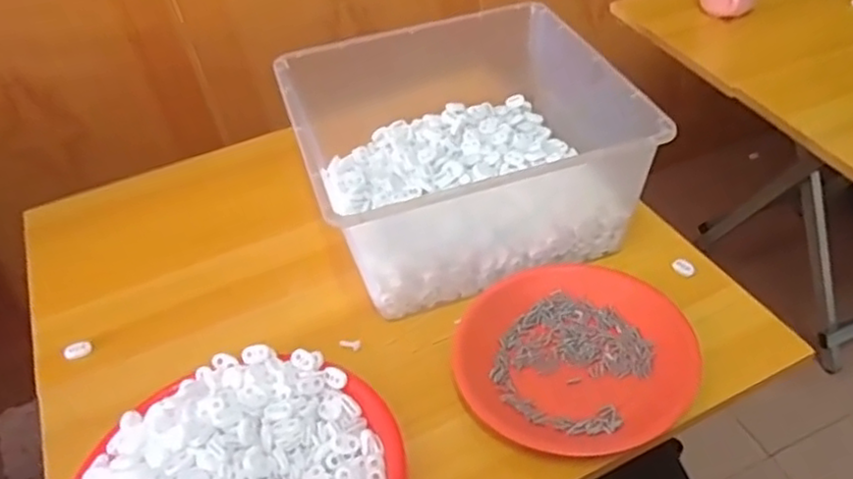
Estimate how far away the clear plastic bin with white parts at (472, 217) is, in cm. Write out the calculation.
Edges: (322, 215), (665, 113)
Real size ≈ 35.4 cm
Apparent size = √((665 − 322)² + (215 − 113)²) = 358 px
Focal length ≈ 680 px
Depth = focal length × real size / apparent size = 680 × 35.4 / 358 = 67.2 cm
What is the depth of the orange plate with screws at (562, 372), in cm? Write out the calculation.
Edges: (452, 359), (702, 359)
Real size ≈ 21.2 cm
Apparent size = 702 − 452 = 250 px
Depth = focal length × real size / apparent size = 680 × 21.2 / 250 = 57.7 cm
